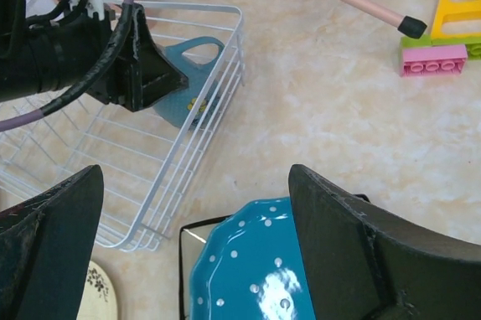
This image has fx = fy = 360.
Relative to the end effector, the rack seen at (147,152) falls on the left.
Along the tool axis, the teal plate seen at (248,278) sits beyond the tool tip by 3 centimetres.
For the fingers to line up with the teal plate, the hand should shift 5 centimetres to the right.
